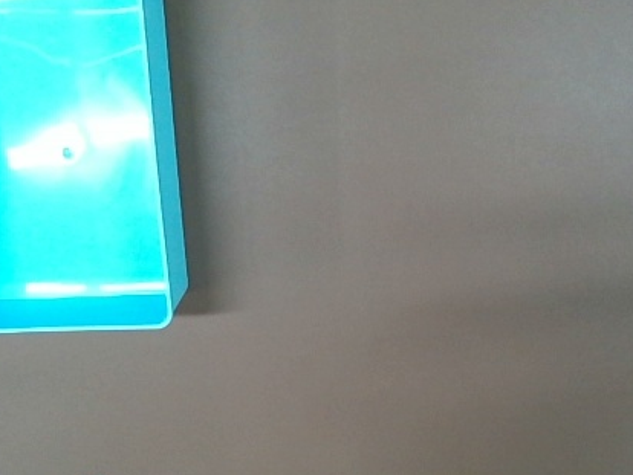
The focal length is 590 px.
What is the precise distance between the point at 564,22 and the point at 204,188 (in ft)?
1.258

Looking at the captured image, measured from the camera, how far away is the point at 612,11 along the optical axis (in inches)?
22.66

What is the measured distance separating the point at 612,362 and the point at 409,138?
323 millimetres

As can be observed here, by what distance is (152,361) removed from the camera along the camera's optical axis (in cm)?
63.3

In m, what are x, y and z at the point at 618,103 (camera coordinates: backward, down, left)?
(-0.585, -0.130, -0.294)

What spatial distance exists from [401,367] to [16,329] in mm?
379

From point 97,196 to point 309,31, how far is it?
26.9 cm

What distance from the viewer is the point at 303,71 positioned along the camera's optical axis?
591 mm

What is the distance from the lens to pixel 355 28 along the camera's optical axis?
58.5 centimetres

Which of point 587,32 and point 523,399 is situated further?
point 523,399

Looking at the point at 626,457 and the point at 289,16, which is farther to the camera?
the point at 626,457

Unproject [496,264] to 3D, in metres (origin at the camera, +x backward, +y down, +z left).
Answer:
(-0.608, 0.029, -0.185)

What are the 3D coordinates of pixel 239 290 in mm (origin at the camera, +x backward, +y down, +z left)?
(-620, 57, 81)

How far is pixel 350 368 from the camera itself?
0.627 meters

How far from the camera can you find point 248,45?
59.0cm

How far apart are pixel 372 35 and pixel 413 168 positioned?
13.2 centimetres

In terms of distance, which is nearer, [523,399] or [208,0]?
[208,0]

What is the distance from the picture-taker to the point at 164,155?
551mm

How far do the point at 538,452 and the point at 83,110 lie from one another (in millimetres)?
602

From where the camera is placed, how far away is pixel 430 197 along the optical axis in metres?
0.602

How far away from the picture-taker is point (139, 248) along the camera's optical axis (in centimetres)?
62.0
